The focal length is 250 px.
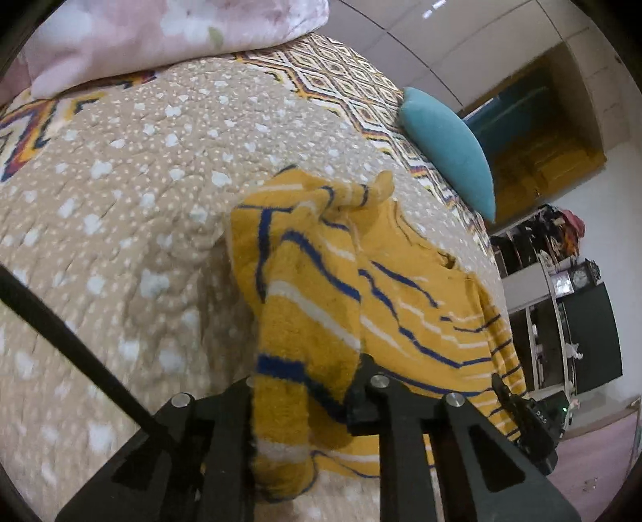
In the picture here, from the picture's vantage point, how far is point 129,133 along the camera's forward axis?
13.0 centimetres

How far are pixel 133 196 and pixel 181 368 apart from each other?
0.11 metres

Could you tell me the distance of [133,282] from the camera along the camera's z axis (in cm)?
10.8

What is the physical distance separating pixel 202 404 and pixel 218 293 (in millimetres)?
81

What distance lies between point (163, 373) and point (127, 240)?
0.08 metres

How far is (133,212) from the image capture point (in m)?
0.12

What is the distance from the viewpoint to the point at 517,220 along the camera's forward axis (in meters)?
1.76

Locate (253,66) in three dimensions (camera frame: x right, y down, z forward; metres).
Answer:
(-0.101, -0.319, 0.282)

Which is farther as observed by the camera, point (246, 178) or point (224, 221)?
point (246, 178)

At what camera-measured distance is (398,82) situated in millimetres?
1357

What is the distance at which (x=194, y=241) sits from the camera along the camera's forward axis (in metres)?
0.14

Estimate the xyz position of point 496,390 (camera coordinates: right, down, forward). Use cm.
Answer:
(22.4, 15.1, 21.9)

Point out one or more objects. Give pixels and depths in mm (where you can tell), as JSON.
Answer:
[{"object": "beige dotted quilt", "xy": [120, 200], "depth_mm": 115}, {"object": "pink floral duvet", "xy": [160, 36]}, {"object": "black cable", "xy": [72, 345]}, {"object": "small yellow sweater", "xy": [321, 289]}, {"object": "teal cushion", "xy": [453, 148], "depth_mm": 502}]

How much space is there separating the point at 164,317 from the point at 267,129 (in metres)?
0.21

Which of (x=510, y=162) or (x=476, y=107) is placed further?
(x=510, y=162)

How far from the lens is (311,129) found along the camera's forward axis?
0.899ft

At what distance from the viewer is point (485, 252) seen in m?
0.56

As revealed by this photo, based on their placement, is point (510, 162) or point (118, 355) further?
point (510, 162)
